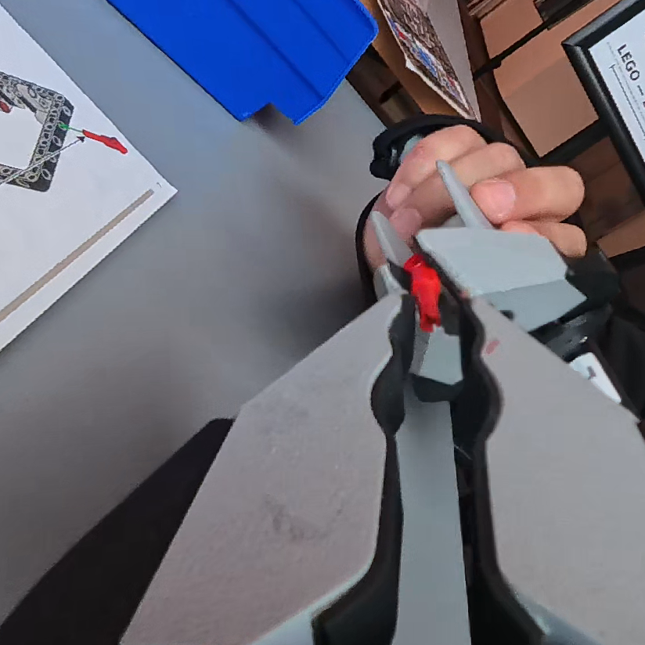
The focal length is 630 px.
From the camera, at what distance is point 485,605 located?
7.0 cm

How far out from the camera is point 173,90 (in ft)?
1.160

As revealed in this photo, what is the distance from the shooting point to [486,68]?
255.3cm

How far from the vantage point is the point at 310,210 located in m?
0.406

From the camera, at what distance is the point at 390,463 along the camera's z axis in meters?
0.088

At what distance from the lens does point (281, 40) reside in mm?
349

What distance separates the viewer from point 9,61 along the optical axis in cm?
26.9

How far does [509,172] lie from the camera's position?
225 millimetres

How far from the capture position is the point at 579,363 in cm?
27.9
